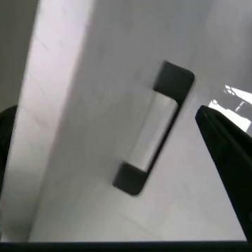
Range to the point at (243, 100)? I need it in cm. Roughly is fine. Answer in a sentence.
The z-distance from the camera to the point at (243, 100) is 54 cm.
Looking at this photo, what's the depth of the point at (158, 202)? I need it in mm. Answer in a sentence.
The point at (158, 202) appears at a camera distance of 647 mm.
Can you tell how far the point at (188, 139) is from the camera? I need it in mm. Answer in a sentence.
The camera is separated from the point at (188, 139) by 591 mm.
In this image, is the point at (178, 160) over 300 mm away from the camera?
yes
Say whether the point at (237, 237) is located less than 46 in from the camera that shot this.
yes
